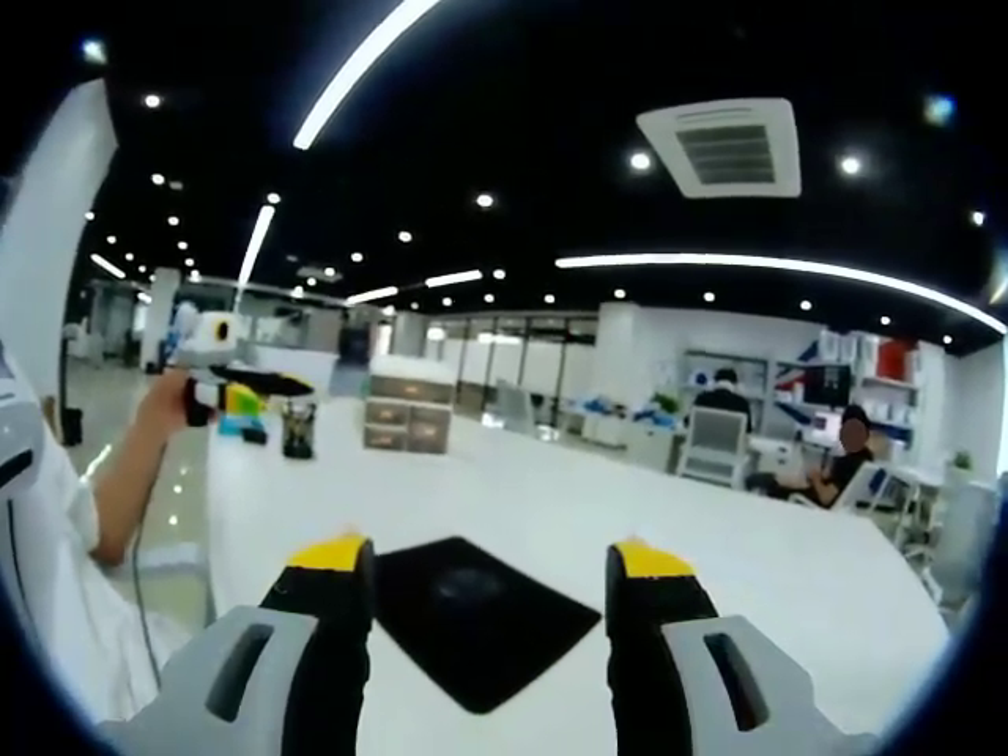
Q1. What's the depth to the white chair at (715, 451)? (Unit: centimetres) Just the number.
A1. 193.5

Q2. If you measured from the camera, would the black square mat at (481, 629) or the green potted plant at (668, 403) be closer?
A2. black square mat

